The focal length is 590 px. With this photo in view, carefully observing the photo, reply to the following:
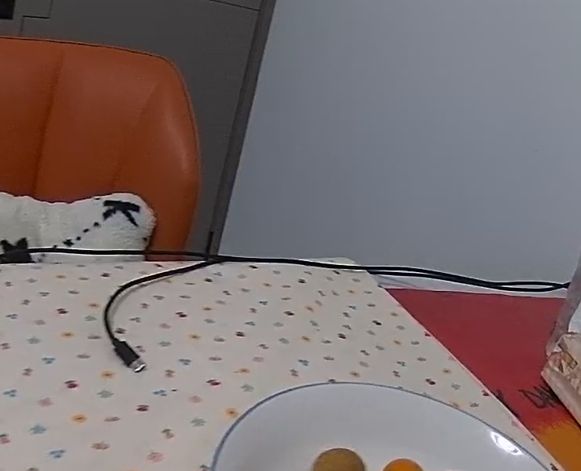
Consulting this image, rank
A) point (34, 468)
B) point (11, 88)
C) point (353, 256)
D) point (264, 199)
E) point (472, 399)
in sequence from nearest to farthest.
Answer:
1. point (34, 468)
2. point (472, 399)
3. point (11, 88)
4. point (353, 256)
5. point (264, 199)

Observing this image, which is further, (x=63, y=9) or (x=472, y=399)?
(x=63, y=9)

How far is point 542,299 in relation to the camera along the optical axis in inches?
28.36

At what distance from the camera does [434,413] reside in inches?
12.68

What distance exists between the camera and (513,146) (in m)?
1.006

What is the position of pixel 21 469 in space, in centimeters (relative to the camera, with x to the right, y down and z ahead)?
(-12.7, 10.8, 24.0)

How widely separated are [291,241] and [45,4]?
92.6 cm

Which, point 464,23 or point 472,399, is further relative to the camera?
point 464,23

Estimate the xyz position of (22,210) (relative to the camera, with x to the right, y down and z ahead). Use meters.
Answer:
(-0.334, -0.042, 0.687)

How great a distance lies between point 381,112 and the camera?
1309mm

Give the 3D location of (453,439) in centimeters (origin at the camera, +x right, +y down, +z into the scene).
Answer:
(9.7, 11.3, 31.4)

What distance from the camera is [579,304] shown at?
1.673 ft

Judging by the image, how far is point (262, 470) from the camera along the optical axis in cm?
25.7

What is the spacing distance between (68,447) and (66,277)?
0.198 meters

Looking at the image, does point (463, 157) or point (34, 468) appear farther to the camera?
point (463, 157)

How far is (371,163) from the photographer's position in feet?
4.362

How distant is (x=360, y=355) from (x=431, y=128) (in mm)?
840

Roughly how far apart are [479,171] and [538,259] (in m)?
0.210

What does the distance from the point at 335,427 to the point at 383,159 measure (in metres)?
1.051

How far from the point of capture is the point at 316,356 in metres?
0.418

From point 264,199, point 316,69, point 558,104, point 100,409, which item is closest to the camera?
point 100,409

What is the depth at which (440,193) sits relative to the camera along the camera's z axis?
1.154 m

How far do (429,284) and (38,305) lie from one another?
41.8 cm
